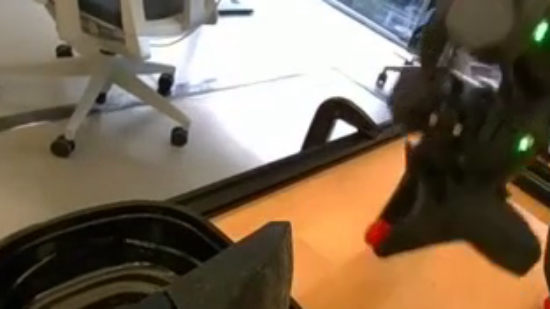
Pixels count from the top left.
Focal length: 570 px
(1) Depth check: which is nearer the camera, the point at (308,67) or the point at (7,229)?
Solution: The point at (7,229).
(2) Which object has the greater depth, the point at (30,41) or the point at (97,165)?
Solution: The point at (30,41).
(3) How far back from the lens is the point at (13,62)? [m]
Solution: ~2.28 m.
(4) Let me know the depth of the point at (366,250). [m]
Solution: ~0.51 m.
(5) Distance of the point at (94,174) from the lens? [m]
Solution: ~1.85 m.
